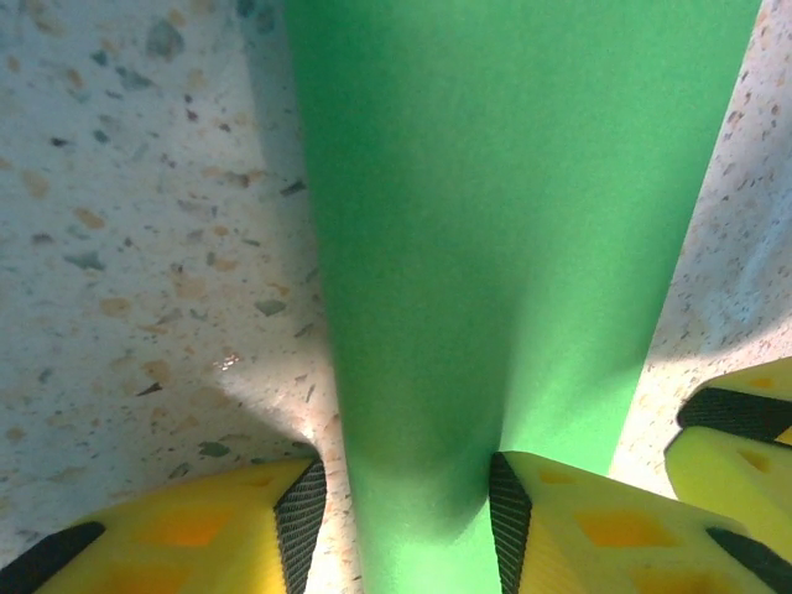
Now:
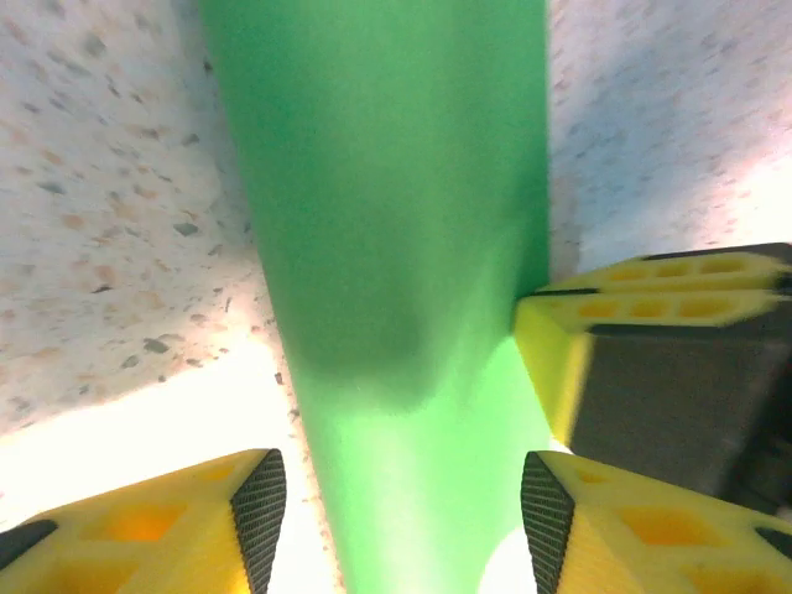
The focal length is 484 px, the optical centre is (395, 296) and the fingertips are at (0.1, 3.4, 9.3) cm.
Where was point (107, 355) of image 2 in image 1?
[149, 468]
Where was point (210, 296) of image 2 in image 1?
[290, 385]
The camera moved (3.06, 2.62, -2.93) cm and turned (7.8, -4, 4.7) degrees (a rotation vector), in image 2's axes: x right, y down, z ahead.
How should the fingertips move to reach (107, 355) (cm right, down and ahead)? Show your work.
Same point in image 1: (149, 468)
Lens distortion: small
Without the rotation = (149, 468) rotated by (-7.8, 4, -4.7) degrees = (194, 559)
Disparity in y = 559 − 355 = 204 px
Pixels from centre = 559 − 296 = 263 px
Depth = (focal length × move down − pixels from centre × move ahead) / disparity = (484 × 2.62 − 263 × (-2.93)) / 204 = (1268.08 − (-770.59)) / 204 = 2038.67 / 204 = 10.0 cm
Right of the camera = (x − centre x) × depth / focal length = (107 − 395) × 10.0 / 484 = -6.0 cm
Down from the camera = (y − centre y) × depth / focal length = (355 − 296) × 10.0 / 484 = 1.2 cm
Offset = (right, down, depth) − fingertips = (-6.0, 1.2, 10.0) − (0.1, 3.4, 9.3) = (-6.1, -2.2, 0.7) cm
Between the fingers? no
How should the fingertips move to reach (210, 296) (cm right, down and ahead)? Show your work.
Same point in image 1: (290, 385)
Lens distortion: small
Without the rotation = (290, 385) rotated by (-7.8, 4, -4.7) degrees = (332, 461)
Disparity in y = 461 − 296 = 165 px
Pixels from centre = 461 − 296 = 165 px
Depth = (focal length × move down − pixels from centre × move ahead) / disparity = (484 × 2.62 − 165 × (-2.93)) / 165 = (1268.08 − (-483.45)) / 165 = 1751.53 / 165 = 10.6 cm
Right of the camera = (x − centre x) × depth / focal length = (210 − 395) × 10.6 / 484 = -4.1 cm
Down from the camera = (y − centre y) × depth / focal length = (296 − 296) × 10.6 / 484 = 0.0 cm
Offset = (right, down, depth) − fingertips = (-4.1, 0.0, 10.6) − (0.1, 3.4, 9.3) = (-4.2, -3.4, 1.3) cm
Between the fingers? no
